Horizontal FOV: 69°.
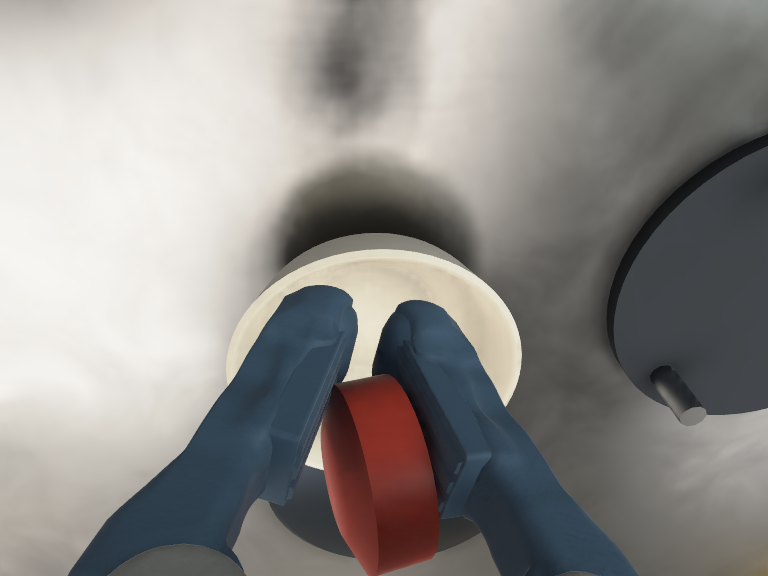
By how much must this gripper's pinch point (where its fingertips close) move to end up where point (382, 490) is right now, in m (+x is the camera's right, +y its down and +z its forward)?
(0.004, 0.023, -0.031)

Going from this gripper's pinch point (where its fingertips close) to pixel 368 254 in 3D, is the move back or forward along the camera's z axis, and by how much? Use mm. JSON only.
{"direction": "forward", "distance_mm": 56}

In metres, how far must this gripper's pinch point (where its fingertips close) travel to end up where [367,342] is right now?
0.125

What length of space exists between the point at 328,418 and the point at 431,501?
2.5cm

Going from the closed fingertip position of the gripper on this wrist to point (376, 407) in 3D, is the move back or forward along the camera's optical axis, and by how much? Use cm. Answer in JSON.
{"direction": "back", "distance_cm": 2.4}

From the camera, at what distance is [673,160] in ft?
0.719

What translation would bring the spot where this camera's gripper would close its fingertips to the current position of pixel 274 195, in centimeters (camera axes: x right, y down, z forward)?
(-3.8, -4.6, 9.3)

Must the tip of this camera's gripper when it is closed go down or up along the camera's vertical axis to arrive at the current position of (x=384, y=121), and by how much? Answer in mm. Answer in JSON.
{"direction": "up", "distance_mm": 71}

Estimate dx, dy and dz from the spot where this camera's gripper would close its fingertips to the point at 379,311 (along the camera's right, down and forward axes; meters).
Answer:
(0.003, 0.000, 0.116)

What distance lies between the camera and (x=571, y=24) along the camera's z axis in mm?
190

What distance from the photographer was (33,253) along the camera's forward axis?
22.1cm

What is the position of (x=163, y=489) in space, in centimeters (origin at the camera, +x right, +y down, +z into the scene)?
(-2.8, 2.6, 7.1)

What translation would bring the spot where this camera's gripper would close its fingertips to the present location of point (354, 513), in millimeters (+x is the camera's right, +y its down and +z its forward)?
(-1, 29, -27)

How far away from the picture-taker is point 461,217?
0.226 m

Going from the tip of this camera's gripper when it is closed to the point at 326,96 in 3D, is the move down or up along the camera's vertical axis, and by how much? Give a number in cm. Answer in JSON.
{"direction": "up", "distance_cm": 7.8}

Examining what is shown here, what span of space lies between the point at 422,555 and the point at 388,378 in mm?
32

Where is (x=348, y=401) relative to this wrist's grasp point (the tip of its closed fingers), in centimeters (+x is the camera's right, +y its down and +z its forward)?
(-0.2, 1.0, -2.3)

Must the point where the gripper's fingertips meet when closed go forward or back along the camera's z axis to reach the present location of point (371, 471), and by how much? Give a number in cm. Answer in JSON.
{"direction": "back", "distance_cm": 3.1}

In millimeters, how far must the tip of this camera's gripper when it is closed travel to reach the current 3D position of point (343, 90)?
109

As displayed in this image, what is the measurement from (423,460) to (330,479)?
25 millimetres
